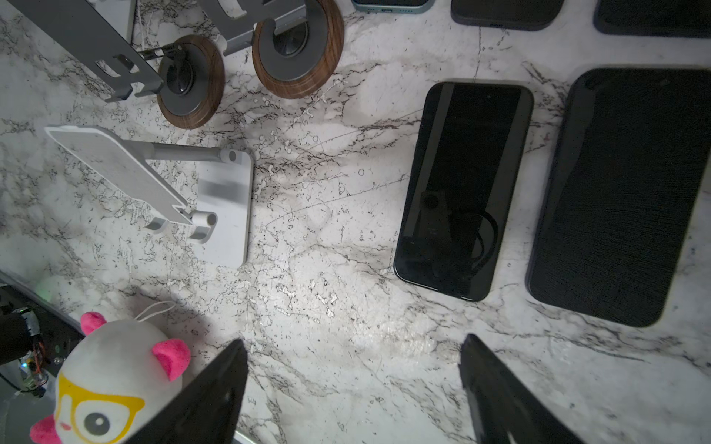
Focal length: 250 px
how far is the point at (421, 117) from the flat phone at (463, 188) in real life
Report lengths in cm. Spell it out. Answer: six centimetres
the depth at the flat phone at (463, 188), in cm? Spell it out. Answer: nineteen centimetres
Looking at this photo, is the point at (421, 117) or the point at (310, 337) farther from where the picture was taken? Answer: the point at (310, 337)
Give me the depth of the point at (521, 247). Report lengths in cm. Spell it out. Answer: eighteen centimetres
Depth estimate for the point at (580, 103), please. Report lengths in cm. Spell it out. Answer: sixteen centimetres
So how far is the point at (521, 247) from the point at (408, 165), in cm? Spell it out. Answer: ten centimetres
